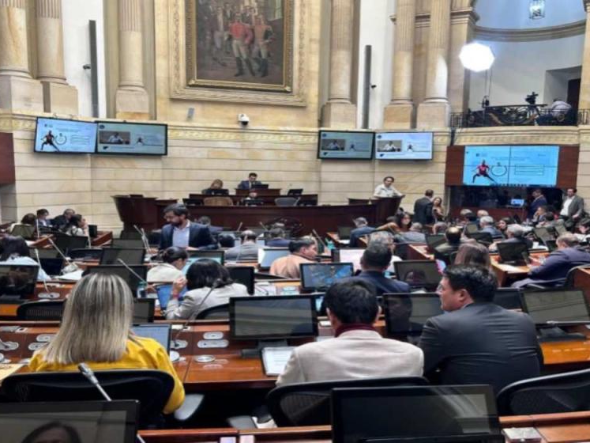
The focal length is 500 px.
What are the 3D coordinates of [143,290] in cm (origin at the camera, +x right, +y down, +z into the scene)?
(-136, 62, 454)

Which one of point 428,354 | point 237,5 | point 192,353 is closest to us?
point 428,354

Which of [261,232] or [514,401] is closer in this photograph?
[514,401]

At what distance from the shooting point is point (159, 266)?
4.89 m

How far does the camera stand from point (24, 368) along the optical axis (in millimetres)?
2842

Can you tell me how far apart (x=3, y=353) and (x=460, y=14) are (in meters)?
15.2

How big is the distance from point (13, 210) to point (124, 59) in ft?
15.6

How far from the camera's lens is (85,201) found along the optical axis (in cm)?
1303

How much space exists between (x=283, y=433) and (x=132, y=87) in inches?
511

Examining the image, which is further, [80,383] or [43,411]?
[80,383]

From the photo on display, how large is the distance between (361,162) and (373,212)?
318 centimetres

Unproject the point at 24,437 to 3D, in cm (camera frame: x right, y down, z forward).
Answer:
(-85, 68, 160)

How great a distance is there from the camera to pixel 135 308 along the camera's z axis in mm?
3445

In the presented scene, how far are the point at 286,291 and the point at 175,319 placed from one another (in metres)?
1.17

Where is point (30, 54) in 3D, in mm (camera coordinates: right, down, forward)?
(-6417, -4036, 12421)

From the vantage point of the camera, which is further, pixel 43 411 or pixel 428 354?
pixel 428 354

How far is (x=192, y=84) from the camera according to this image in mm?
14027

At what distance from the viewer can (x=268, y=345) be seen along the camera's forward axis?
10.5 ft

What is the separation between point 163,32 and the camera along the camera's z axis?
535 inches

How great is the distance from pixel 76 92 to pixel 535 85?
14579mm

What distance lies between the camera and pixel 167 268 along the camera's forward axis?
4.81 metres

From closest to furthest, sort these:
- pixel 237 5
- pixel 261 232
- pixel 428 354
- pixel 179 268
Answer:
pixel 428 354 < pixel 179 268 < pixel 261 232 < pixel 237 5

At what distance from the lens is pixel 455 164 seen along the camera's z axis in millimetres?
14281
